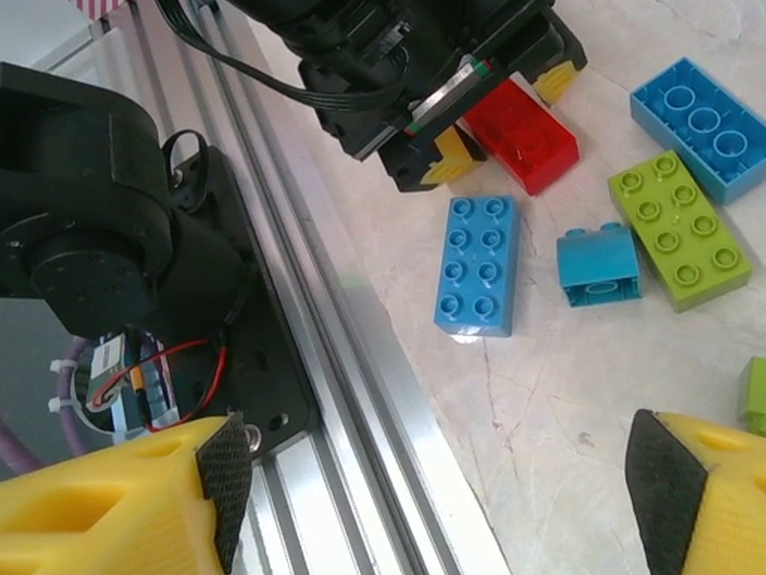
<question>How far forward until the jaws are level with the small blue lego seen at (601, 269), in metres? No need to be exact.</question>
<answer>around 0.14 metres</answer>
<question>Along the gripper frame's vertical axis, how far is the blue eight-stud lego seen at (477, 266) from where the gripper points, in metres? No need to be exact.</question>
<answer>down 0.06 metres</answer>
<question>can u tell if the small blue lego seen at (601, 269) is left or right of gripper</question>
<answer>right</answer>
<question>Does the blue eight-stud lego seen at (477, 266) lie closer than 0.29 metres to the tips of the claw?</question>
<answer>yes</answer>
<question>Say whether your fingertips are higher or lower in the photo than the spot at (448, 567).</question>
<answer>higher</answer>
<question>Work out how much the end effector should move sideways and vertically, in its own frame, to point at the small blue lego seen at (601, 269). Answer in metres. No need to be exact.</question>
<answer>right 0.07 metres, then down 0.05 metres</answer>
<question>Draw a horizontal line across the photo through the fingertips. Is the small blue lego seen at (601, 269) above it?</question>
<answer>yes</answer>
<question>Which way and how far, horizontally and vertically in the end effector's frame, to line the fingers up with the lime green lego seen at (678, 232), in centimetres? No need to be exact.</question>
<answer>right 10 centimetres, then down 4 centimetres</answer>
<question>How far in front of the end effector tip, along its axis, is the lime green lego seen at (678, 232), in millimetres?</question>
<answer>around 150 millimetres</answer>
